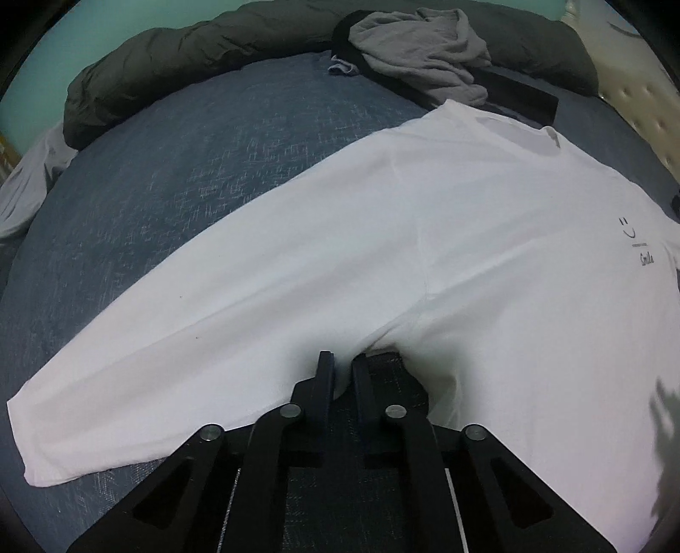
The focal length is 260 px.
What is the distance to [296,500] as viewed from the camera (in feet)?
0.327

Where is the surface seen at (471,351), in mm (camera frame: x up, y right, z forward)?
(-34, 72, 128)

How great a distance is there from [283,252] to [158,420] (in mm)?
135

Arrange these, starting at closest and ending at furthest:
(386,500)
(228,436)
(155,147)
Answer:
(228,436)
(386,500)
(155,147)

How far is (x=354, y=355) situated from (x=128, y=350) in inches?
5.92

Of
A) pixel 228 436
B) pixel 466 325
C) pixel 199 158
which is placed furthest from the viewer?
pixel 199 158

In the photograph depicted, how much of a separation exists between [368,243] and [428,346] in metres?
0.071

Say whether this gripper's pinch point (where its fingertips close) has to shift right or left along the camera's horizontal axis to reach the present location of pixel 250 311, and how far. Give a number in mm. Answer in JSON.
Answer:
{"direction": "left", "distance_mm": 51}

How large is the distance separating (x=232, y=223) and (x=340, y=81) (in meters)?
0.339

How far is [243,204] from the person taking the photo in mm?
194

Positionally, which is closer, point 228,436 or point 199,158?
point 228,436

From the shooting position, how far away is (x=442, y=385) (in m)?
0.124

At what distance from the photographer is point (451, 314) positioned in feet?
0.449

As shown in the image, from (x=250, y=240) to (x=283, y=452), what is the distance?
0.133 m

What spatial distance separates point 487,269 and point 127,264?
0.290 m

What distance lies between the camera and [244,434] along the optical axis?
0.240 ft

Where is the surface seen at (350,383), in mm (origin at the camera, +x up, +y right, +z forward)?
(-49, 5, 132)

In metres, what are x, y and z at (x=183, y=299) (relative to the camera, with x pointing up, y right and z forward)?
(-0.006, -0.101, 0.147)

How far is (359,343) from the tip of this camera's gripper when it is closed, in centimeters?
1.3

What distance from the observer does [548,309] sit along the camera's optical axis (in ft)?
0.447

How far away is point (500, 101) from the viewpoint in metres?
0.300

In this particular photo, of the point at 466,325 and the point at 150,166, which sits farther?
the point at 150,166

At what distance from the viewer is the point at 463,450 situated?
6.4 centimetres

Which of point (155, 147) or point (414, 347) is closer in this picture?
point (414, 347)

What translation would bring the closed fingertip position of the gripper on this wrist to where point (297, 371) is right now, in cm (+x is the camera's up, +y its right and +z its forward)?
(-0.8, -2.3, 0.1)

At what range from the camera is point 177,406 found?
12.2 cm

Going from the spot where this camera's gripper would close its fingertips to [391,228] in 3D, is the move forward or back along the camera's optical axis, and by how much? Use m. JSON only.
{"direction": "forward", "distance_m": 0.032}
